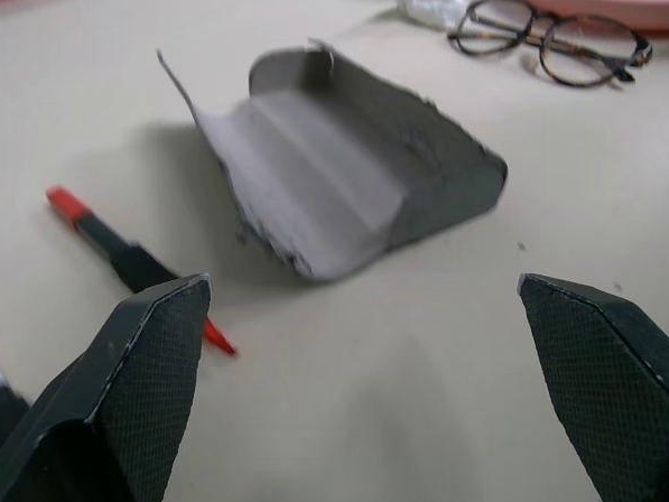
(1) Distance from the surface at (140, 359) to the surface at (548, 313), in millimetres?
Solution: approx 76 millimetres
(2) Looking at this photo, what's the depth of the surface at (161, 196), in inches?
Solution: 8.2 inches or so.
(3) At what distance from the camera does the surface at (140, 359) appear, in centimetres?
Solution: Its depth is about 6.6 centimetres.
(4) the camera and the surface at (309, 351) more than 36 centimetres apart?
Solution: no
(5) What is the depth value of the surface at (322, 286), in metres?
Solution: 0.164 metres.
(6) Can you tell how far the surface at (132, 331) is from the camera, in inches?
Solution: Somewhere near 2.6 inches.
